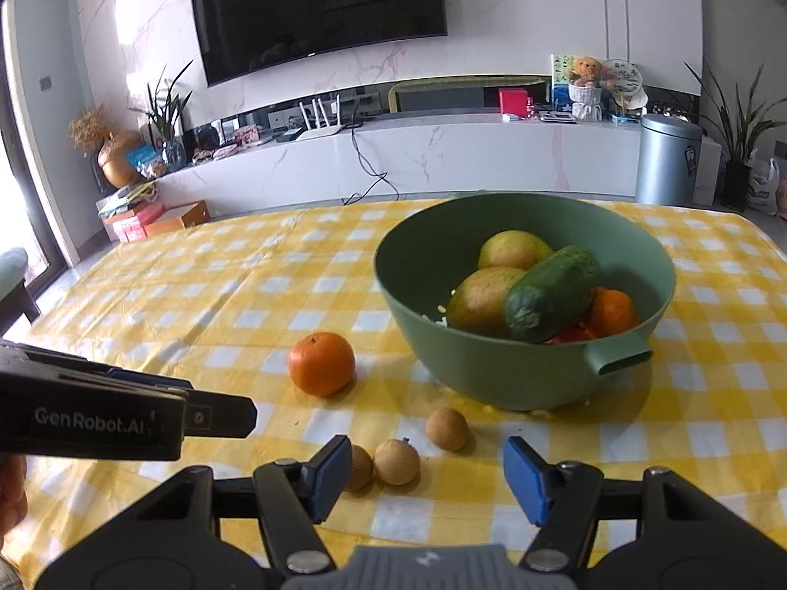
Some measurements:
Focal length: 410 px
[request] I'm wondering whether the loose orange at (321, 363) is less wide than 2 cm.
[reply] no
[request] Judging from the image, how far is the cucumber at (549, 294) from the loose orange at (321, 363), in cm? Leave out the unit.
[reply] 15.7
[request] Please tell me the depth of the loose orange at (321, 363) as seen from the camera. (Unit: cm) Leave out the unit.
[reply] 26.3
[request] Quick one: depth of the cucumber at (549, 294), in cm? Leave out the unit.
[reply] 17.3
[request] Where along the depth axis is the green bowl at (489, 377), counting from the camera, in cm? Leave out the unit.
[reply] 21.2
